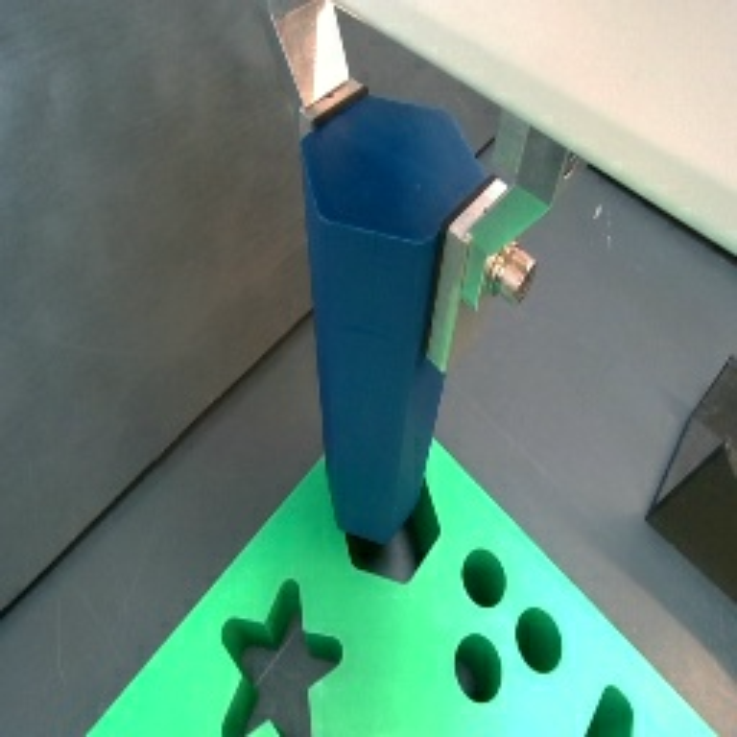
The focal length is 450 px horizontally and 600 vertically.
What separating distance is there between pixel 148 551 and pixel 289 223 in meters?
0.192

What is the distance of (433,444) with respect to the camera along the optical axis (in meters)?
0.251

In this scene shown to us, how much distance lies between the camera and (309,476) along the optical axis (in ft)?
0.791

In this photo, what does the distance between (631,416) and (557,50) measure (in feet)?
1.015

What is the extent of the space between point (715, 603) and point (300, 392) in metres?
0.276

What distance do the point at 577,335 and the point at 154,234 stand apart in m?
0.313

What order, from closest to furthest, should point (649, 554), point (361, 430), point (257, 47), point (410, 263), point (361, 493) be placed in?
1. point (410, 263)
2. point (361, 430)
3. point (361, 493)
4. point (649, 554)
5. point (257, 47)

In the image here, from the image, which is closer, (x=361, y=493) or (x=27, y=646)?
(x=361, y=493)

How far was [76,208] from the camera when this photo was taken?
0.256 m

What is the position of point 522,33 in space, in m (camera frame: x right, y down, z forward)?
(0.026, -0.041, 0.072)

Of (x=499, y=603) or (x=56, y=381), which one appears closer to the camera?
(x=499, y=603)

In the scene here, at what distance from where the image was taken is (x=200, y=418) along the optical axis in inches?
12.27

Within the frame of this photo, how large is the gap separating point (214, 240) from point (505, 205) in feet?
0.796

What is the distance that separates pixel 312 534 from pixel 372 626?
45 mm

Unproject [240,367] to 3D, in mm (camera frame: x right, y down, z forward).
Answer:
(-85, -2, 319)

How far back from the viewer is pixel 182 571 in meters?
0.266

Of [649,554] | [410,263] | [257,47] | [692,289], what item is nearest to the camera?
[410,263]

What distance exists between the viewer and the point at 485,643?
0.698ft

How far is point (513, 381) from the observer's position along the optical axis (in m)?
0.334

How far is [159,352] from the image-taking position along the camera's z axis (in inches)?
11.29

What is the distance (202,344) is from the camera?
30.3cm

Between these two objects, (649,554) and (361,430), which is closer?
(361,430)

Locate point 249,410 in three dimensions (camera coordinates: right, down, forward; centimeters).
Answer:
(-7.8, 2.0, 31.6)
